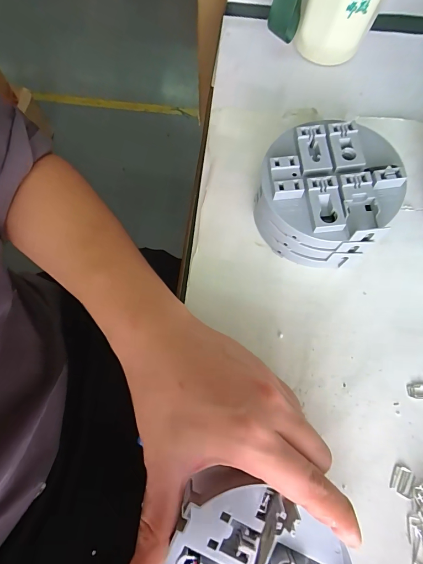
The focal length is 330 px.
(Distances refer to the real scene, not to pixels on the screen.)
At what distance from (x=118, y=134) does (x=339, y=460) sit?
137.6 centimetres

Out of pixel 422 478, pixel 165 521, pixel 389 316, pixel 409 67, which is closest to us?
pixel 165 521

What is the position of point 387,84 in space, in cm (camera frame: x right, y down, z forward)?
(17.0, -19.0, 31.3)

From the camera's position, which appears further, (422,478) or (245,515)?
(422,478)

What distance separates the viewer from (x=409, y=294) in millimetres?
262

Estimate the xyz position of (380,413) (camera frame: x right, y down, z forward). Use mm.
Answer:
(120, 93, 231)

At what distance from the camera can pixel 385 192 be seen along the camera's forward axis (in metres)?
0.238

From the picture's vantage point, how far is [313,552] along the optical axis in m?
0.186

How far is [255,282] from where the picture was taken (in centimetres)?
26.3

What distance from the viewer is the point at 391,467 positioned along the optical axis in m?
0.219

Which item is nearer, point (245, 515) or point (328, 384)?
point (245, 515)

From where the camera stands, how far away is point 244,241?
0.894 ft

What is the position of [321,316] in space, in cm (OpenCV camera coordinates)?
(8.6, 2.7, 25.4)

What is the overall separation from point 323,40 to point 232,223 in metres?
0.211

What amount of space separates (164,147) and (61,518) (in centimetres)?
122.4

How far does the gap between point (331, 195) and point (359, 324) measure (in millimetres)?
101

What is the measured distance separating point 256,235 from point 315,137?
3.36 inches

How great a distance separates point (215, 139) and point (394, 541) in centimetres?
33.1

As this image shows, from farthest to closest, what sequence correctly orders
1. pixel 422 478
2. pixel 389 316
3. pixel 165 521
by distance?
1. pixel 389 316
2. pixel 422 478
3. pixel 165 521

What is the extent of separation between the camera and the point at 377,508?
21.1 cm

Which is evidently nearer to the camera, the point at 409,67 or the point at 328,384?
the point at 328,384

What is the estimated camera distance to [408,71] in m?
0.299

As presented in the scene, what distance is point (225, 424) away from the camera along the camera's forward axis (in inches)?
6.48
